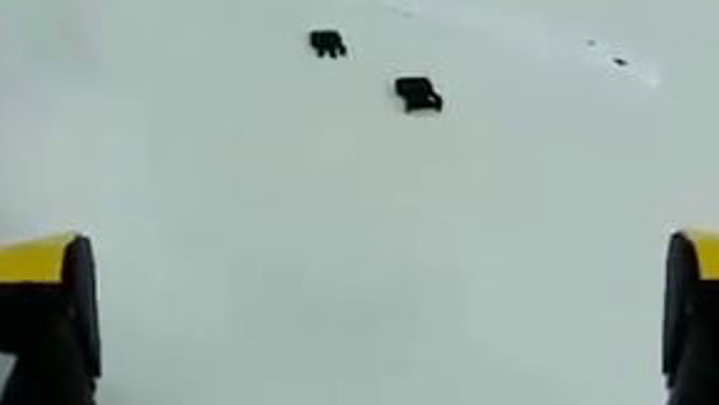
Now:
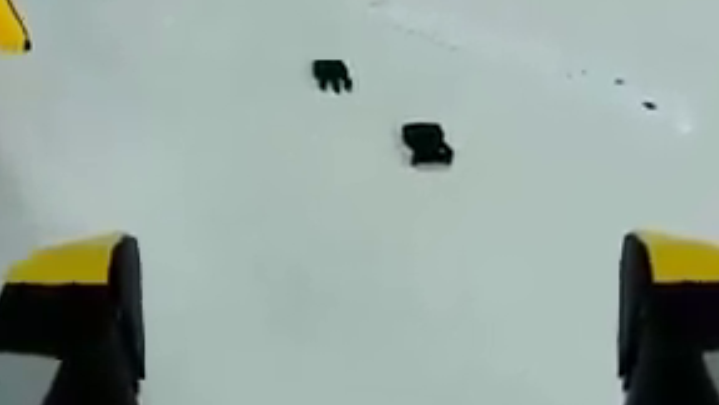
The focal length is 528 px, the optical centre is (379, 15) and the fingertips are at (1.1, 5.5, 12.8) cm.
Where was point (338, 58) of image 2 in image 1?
[332, 29]
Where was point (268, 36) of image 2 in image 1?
[250, 22]
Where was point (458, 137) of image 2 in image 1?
[445, 88]
